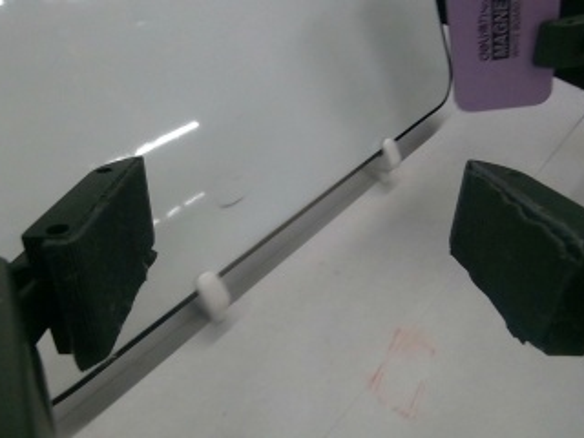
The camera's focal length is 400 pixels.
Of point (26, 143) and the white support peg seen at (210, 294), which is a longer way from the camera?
the white support peg seen at (210, 294)

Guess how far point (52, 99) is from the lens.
0.154 m

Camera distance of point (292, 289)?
0.242 m

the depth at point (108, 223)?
0.079 m

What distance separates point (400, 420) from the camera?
0.204 m

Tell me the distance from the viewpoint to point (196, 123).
0.196 m

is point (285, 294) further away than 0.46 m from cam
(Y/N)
N

